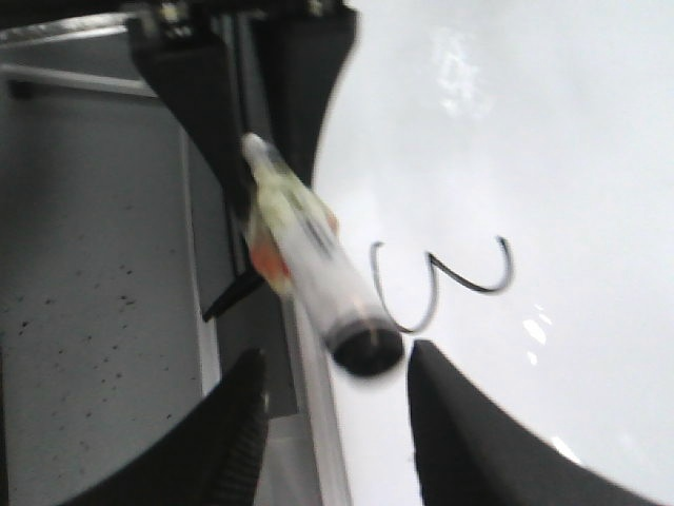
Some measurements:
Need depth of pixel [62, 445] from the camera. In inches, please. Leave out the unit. 37.7
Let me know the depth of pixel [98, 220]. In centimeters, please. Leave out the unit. 114.1
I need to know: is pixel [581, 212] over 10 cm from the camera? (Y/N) Y
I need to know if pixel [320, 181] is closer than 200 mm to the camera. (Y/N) N
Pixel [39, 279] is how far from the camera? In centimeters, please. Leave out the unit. 105.2
